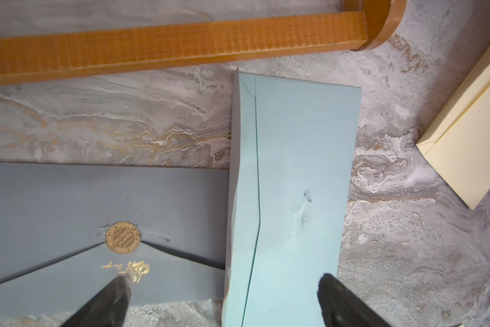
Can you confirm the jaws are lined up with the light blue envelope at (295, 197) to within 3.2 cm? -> nope
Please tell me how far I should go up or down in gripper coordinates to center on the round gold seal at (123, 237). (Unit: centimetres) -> You'd move 2.4 cm down.
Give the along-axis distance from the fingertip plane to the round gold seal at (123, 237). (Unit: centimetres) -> About 5.4 cm along the axis.
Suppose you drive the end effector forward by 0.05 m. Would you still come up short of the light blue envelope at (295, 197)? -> yep
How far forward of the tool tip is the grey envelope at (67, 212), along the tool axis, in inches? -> Close to 2.2 in.
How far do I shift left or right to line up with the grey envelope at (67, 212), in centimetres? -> Maybe 11.6 cm to the left.
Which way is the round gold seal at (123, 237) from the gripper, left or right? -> I'd say left.
